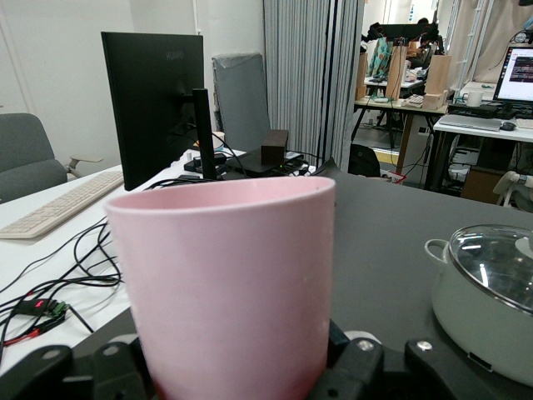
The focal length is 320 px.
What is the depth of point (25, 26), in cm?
178.3
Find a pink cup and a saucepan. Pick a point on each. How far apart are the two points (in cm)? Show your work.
Pink cup: pixel (226, 262), depth ≈ 9.2 cm
Saucepan: pixel (481, 296), depth ≈ 44.7 cm
Difference in the image plane ≈ 32.9 cm
Depth difference = 44.7 − 9.2 = 35.5 cm
Distance = √(difference in the image plane² + depth difference²) = √(32.9² + 35.5²) = 48.4 cm
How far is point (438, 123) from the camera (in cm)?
193.7
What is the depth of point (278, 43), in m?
2.31
